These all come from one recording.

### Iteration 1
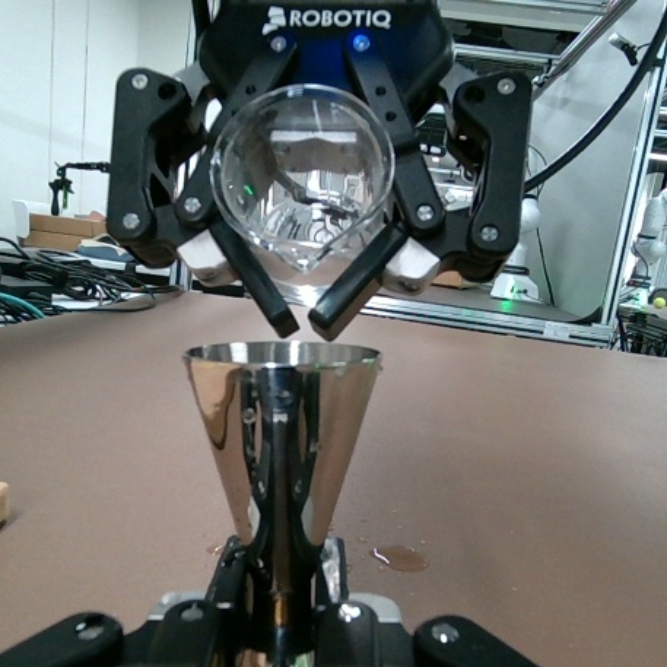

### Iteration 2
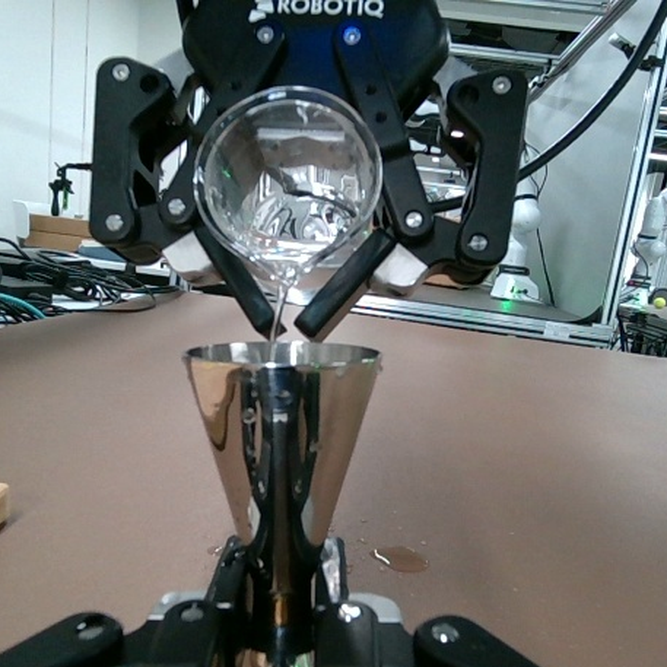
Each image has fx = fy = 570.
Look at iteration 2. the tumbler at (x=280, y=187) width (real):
5.5 centimetres
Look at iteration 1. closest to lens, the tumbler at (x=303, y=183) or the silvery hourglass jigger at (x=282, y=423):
The silvery hourglass jigger
